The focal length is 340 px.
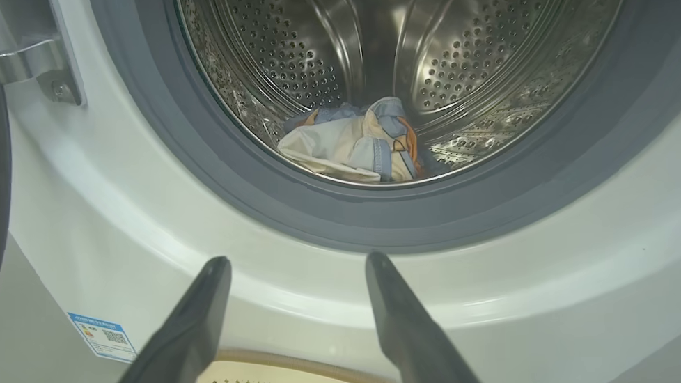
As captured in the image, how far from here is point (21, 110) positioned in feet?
0.597

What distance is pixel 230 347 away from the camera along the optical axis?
337mm

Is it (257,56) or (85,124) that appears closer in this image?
(85,124)

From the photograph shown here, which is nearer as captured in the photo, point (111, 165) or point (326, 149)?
point (111, 165)

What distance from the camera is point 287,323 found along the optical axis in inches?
11.93

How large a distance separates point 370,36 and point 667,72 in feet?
1.228

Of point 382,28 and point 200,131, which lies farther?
point 382,28

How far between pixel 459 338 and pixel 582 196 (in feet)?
0.495

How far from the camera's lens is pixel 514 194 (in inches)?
9.27

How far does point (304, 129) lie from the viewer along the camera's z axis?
1.042ft

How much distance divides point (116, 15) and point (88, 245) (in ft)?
0.600

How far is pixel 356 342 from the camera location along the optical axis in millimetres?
314

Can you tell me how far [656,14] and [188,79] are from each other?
26.1 cm

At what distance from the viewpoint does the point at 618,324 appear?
270 mm

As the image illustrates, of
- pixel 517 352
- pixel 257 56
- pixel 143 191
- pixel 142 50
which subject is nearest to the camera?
pixel 142 50

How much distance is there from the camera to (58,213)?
0.755ft

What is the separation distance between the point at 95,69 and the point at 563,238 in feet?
1.029

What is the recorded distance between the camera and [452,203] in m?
0.259

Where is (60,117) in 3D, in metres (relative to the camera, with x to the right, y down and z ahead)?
(-0.176, -0.047, 0.196)

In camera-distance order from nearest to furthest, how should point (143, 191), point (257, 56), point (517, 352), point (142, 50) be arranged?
point (142, 50) → point (143, 191) → point (517, 352) → point (257, 56)

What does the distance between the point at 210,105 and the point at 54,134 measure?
101 millimetres

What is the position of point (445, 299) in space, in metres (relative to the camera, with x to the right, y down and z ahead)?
(0.087, 0.090, 0.289)

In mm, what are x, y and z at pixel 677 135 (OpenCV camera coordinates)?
(181, -30, 193)
